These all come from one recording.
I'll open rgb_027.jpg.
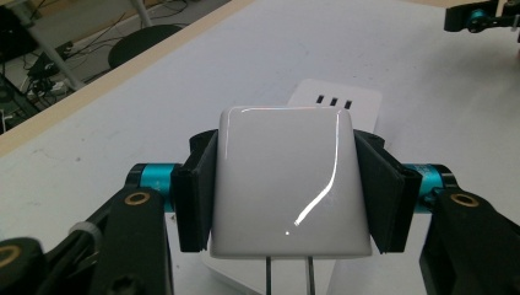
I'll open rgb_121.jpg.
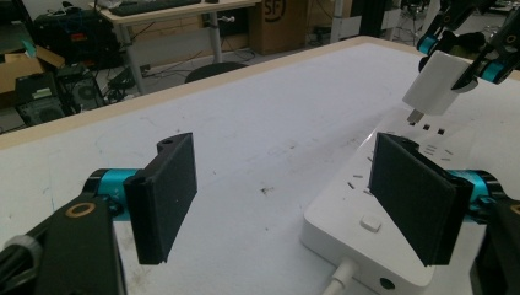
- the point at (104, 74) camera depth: 93.2 inches.
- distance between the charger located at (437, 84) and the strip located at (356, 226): 5.7 inches.
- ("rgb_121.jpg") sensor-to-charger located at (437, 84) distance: 9.0 inches.
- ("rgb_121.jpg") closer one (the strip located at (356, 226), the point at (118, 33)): The strip located at (356, 226).
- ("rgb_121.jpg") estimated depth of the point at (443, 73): 8.8 inches.
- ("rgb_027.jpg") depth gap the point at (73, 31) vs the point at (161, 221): 56.7 inches.
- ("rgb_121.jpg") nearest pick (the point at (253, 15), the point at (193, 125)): The point at (193, 125).
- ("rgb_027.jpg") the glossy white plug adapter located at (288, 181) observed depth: 3.4 inches.
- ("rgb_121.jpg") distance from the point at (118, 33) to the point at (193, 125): 100.1 inches.
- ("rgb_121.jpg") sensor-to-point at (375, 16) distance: 52.9 inches.
